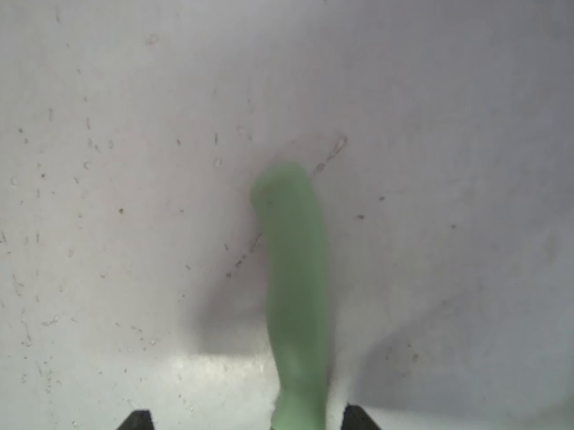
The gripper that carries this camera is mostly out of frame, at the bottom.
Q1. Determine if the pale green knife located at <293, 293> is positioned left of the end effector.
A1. no

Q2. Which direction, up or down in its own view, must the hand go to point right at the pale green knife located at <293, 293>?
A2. up

